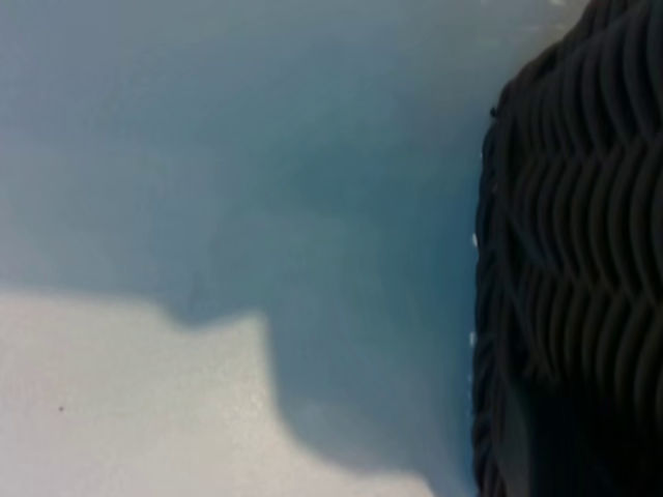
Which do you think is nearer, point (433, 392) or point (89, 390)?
point (89, 390)

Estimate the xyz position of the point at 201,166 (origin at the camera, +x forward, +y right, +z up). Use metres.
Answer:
(0.139, -0.035, 0.018)

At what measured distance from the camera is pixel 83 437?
0.148 meters

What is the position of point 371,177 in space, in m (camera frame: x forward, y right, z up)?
(0.156, 0.010, 0.017)

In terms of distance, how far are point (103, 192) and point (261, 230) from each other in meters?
0.041

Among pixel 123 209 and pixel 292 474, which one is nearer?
pixel 123 209

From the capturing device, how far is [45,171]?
0.128 metres

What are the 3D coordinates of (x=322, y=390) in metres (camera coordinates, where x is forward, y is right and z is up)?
(0.169, -0.005, -0.049)

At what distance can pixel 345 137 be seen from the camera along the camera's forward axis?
0.492 ft

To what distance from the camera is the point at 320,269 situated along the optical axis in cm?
15.8

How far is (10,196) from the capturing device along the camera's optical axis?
0.126m

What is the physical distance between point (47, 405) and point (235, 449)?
54 mm

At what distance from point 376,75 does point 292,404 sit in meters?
0.102

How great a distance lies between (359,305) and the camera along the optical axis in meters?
0.166

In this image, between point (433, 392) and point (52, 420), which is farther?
point (433, 392)

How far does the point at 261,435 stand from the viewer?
0.166m

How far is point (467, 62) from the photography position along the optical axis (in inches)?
6.17

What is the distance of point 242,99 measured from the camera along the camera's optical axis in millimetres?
139

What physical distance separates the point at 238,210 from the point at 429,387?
90 mm

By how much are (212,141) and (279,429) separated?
0.090m

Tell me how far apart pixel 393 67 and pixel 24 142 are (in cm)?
9.5
